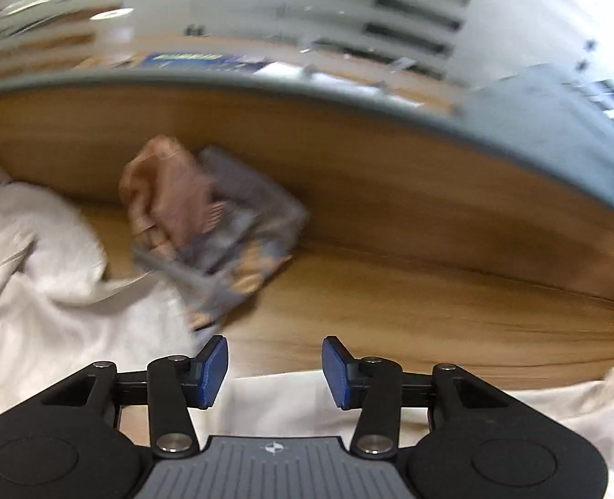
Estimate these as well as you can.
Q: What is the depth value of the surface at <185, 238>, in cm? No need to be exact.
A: approximately 24 cm
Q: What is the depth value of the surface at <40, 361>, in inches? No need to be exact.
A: approximately 7 in
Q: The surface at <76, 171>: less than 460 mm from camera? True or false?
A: true
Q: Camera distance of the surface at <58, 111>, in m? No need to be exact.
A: approximately 0.22 m
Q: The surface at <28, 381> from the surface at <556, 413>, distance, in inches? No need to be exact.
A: approximately 17 in
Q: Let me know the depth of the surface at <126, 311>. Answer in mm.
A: approximately 222 mm
